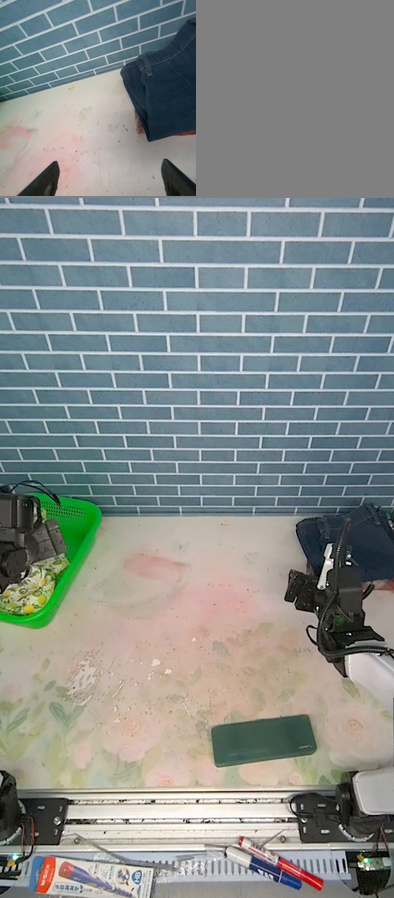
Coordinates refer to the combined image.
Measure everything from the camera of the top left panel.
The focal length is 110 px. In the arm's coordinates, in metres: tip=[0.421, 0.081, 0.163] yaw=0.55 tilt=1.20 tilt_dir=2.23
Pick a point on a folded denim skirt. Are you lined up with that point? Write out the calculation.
Folded denim skirt: pixel (195, 85)
Where the gripper would land if it went straight down: (130, 186)
Error right in the picture ≈ 0.147 m
Error up in the picture ≈ 0.129 m
Picture right, in the arm's axes = (cos(yaw), sin(yaw)) = (cos(0.55), sin(0.55)) = (0.853, 0.523)
Picture up, in the arm's axes = (-sin(yaw), cos(yaw)) = (-0.523, 0.853)
Move = error right × picture right + error up × picture up = 0.147 × (0.853, 0.523) + 0.129 × (-0.523, 0.853) = (0.058, 0.187) m
New position = tip + move = (0.421, 0.081) + (0.058, 0.187) = (0.479, 0.268) m
Distance to move = √(0.058² + 0.187²) = 0.196 m
Lined up (within 0.02 m)? 0.196 ≥ 0.02, so no
